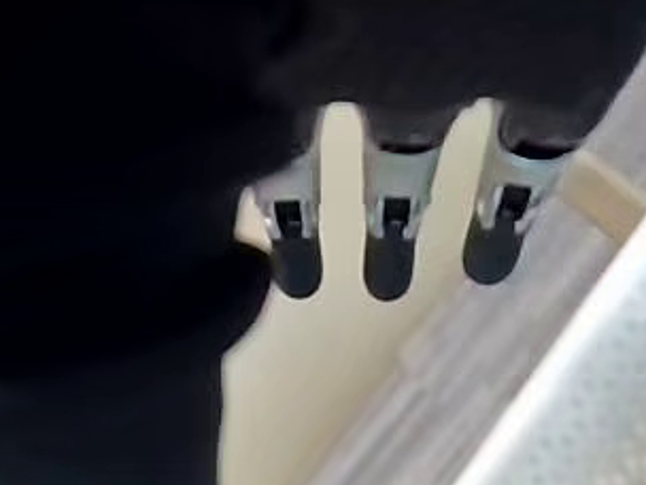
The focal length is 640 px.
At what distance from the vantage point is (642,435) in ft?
0.75

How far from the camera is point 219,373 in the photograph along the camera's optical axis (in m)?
0.06

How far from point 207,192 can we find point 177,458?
2.4cm

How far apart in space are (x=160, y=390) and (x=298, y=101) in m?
0.03

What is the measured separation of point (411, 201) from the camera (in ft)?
0.47

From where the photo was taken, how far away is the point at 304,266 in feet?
0.46

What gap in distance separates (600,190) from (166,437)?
32.4 cm

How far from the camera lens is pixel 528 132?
111 mm

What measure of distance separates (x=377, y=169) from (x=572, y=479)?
16.2 centimetres

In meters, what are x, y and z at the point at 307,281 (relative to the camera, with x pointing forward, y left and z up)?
(0.144, 0.003, -0.009)

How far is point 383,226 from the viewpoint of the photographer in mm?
148

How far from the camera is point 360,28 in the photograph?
0.06m

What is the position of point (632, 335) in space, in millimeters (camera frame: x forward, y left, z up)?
(225, -113, -33)

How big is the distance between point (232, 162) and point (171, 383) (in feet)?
0.06

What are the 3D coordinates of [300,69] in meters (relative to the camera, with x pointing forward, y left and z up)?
(0.059, 0.002, 0.014)

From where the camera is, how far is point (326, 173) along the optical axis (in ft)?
1.18

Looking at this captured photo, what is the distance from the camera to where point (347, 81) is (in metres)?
0.07

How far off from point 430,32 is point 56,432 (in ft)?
0.16
